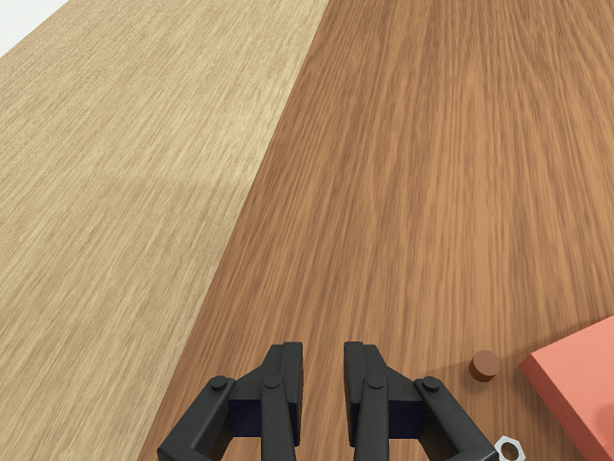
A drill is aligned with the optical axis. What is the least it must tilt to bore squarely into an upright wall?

53°

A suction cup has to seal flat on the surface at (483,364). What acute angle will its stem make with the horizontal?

90°

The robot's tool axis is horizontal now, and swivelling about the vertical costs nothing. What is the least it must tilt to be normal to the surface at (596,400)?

90°

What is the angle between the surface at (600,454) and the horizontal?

90°

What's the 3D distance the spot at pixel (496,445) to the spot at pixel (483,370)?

5.6 cm

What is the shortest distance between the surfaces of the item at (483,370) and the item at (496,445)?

4.2 cm

